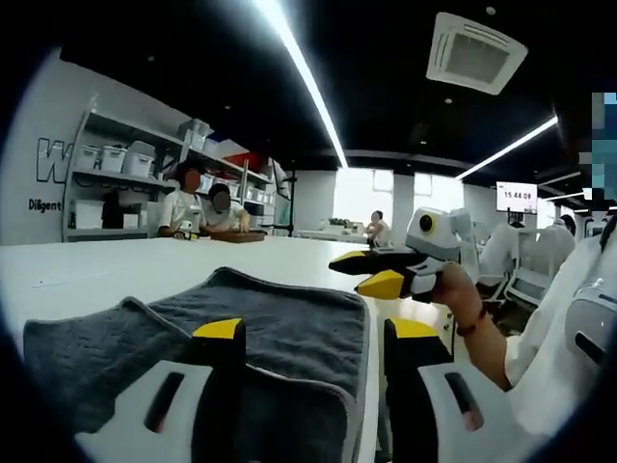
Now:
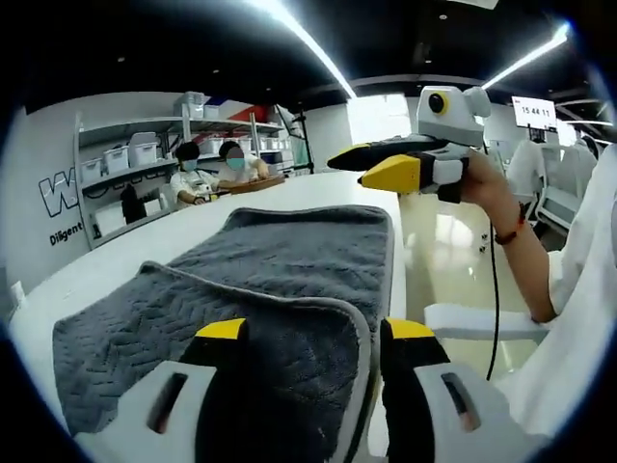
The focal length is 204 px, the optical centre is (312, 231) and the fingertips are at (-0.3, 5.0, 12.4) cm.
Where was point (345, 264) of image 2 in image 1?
[328, 349]
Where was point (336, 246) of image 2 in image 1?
[319, 329]
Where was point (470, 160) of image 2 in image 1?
[444, 272]
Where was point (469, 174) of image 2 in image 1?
[441, 282]
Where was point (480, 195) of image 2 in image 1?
[448, 297]
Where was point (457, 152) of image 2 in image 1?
[434, 268]
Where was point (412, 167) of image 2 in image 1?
[396, 282]
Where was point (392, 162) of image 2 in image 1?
[382, 277]
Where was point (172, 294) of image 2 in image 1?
[160, 345]
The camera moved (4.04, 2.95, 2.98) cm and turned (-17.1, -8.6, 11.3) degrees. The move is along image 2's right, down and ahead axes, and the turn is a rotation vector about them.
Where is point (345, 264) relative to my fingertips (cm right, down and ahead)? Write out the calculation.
Same point in image 1: (328, 349)
Lens distortion: too large to triangulate
Depth ≈ 21.8 cm
Right of the camera = (x − centre x) × depth ÷ focal length = (345 − 312) × 21.8 ÷ 204 = 3.5 cm
Down from the camera = (y − centre y) × depth ÷ focal length = (264 − 231) × 21.8 ÷ 204 = 3.5 cm
Offset = (right, down, depth) − fingertips = (3.5, 3.5, 21.8) − (-0.3, 5.0, 12.4) = (3.8, -1.5, 9.4) cm
Between the fingers? no
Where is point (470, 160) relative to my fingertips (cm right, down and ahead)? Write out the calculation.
Same point in image 1: (444, 272)
Lens distortion: too large to triangulate
Depth ≈ 16.0 cm
Right of the camera ≈ 17.0 cm
Down from the camera ≈ -7.6 cm
Offset = (right, down, depth) − fingertips = (17.0, -7.6, 16.0) − (-0.3, 5.0, 12.4) = (17.3, -12.6, 3.6) cm
Between the fingers? no
